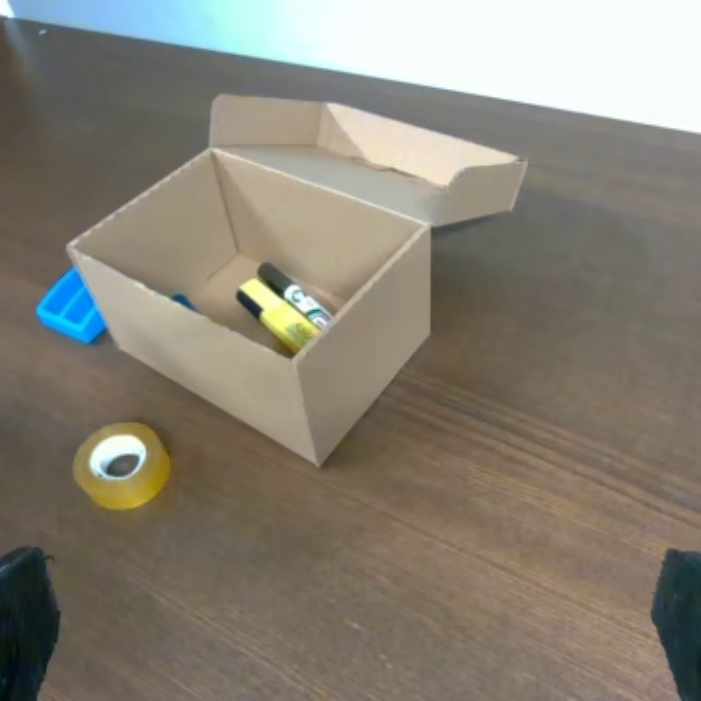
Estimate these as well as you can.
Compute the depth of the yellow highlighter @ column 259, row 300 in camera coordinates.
Approximately 19.0 inches
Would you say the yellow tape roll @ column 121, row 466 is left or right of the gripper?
Left
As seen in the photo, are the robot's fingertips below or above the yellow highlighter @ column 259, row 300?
Below
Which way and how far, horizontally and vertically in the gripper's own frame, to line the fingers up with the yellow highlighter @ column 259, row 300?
3.1 inches left; 3.8 inches down
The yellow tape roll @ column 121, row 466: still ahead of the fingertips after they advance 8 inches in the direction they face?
Yes
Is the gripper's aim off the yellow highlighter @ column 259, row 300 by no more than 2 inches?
No
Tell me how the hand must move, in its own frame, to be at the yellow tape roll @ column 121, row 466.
6.2 inches left; 6.7 inches down; 10.6 inches forward
